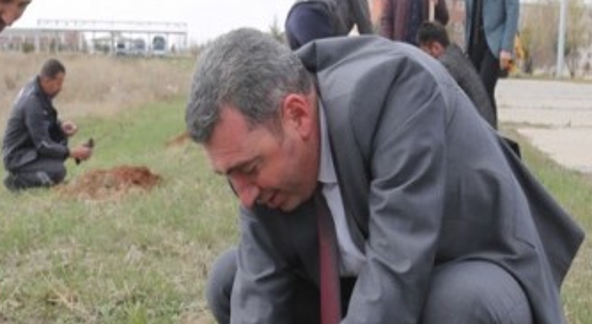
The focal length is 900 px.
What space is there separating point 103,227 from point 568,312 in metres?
2.79

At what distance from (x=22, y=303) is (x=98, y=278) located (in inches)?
15.8

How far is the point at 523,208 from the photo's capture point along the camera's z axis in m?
2.06

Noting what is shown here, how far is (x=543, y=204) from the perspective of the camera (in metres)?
2.20

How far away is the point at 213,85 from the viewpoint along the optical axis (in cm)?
174

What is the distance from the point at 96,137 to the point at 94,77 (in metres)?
14.7

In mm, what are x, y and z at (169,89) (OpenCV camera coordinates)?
(-3812, -2190, 26985)

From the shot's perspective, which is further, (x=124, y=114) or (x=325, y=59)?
(x=124, y=114)

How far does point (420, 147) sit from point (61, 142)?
22.6 feet

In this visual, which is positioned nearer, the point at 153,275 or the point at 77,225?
the point at 153,275

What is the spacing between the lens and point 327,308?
205 centimetres

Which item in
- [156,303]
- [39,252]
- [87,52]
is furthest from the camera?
[87,52]

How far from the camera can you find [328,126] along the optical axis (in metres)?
1.87

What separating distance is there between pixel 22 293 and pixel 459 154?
104 inches

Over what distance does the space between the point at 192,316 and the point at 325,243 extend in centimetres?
171

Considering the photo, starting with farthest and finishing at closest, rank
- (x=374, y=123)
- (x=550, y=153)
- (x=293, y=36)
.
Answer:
(x=550, y=153)
(x=293, y=36)
(x=374, y=123)

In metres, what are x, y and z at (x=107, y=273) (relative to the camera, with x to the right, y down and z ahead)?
(-0.91, 0.54, 4.27)

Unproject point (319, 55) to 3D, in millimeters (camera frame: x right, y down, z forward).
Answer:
(51, -235, 2017)

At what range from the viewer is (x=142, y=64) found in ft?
130

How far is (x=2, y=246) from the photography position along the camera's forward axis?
490 cm

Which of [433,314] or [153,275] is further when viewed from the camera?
[153,275]

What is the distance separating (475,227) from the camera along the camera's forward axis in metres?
1.99

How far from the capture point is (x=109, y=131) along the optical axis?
1656 centimetres
